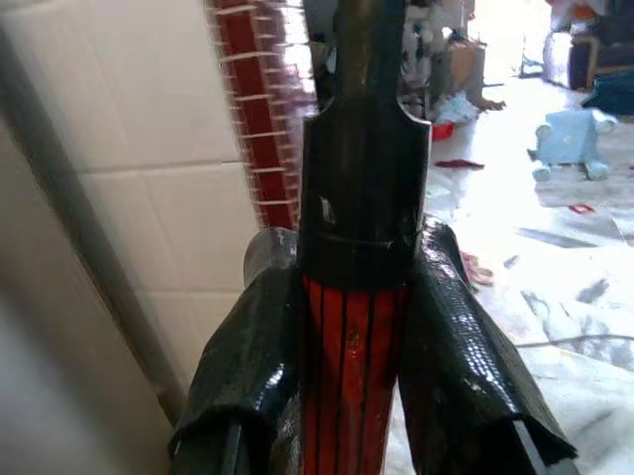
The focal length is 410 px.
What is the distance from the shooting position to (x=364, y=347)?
7.3cm

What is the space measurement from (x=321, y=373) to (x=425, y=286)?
0.03 metres

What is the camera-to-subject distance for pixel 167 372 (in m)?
0.84

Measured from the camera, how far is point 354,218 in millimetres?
64

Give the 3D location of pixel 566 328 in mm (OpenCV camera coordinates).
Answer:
(683, 244, 1111)

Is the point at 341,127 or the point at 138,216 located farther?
the point at 138,216

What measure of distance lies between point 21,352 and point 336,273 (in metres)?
0.61

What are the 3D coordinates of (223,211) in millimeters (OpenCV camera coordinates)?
(-141, -41, 591)

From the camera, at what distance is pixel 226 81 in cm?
48.5

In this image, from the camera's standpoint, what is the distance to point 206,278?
672 millimetres

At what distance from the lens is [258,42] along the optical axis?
1.484ft

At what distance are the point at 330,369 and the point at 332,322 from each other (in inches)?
0.43

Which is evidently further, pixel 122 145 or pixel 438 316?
pixel 122 145

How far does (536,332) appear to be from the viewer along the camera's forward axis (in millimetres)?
1115

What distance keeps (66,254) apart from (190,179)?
21.5cm

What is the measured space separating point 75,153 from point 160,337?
1.243ft

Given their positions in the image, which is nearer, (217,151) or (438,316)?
(438,316)

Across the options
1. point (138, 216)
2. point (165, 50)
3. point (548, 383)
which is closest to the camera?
point (165, 50)

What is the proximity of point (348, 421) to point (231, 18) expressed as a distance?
0.47 meters

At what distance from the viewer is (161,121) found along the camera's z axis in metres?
0.54

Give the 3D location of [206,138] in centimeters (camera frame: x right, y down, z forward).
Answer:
(-15.1, -13.6, 53.7)

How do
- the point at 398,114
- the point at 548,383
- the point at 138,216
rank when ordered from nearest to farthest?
the point at 398,114, the point at 138,216, the point at 548,383

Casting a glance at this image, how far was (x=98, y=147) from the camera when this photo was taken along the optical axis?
0.59 metres
